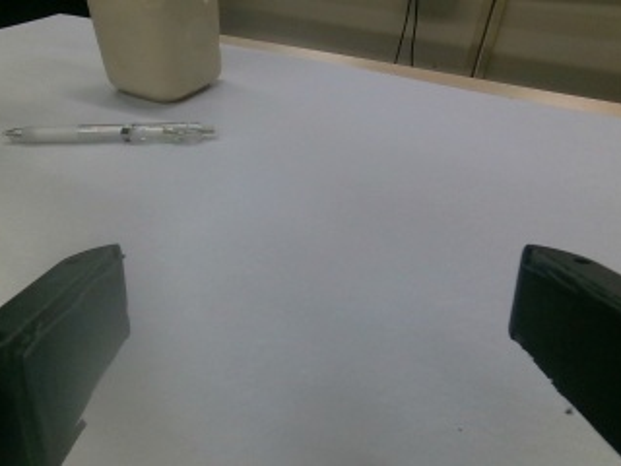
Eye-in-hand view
the spot at pixel (385, 400) further than 9 centimetres from cam
Answer yes or no.
Answer: Yes.
Is the spot at pixel (59, 373) nearer than 4.4 centimetres to the camera or not? Answer yes or no.
Answer: No.
the spot at pixel (288, 185) vs the spot at pixel (424, 416), which is further away
Answer: spot at pixel (288, 185)
